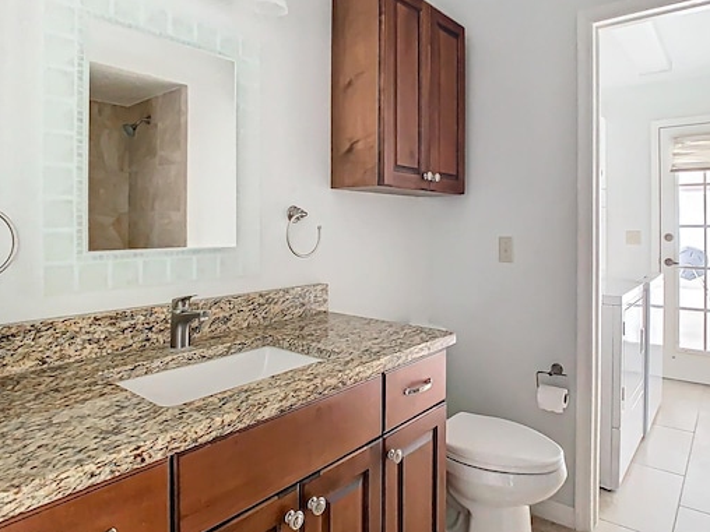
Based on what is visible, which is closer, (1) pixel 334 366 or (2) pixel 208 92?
(1) pixel 334 366

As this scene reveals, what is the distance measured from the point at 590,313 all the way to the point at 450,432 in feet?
2.43

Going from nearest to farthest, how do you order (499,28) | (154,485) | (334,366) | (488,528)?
(154,485) → (334,366) → (488,528) → (499,28)

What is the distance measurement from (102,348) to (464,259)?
5.25ft

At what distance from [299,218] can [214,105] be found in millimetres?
479

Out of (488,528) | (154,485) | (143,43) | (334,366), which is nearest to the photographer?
(154,485)

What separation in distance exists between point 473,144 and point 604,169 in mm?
2392

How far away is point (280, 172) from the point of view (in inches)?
68.2

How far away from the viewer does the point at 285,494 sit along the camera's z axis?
39.5 inches

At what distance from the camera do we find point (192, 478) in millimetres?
841

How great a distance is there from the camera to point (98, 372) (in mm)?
1122

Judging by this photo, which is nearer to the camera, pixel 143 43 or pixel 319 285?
pixel 143 43

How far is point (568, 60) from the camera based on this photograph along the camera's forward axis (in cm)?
197

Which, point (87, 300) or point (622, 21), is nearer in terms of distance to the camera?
point (87, 300)

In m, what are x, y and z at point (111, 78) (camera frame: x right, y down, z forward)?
(-0.64, -0.49, 1.30)

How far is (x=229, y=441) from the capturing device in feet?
2.93

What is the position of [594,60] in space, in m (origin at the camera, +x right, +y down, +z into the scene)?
(0.97, -0.84, 1.91)

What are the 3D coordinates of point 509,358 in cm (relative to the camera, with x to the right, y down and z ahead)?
(70, 41, 221)

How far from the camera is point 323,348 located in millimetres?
1304

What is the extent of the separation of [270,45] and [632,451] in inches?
103

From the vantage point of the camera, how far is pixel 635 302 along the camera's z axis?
2.44 metres

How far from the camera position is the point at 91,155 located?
127 centimetres

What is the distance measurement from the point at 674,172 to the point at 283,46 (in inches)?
138
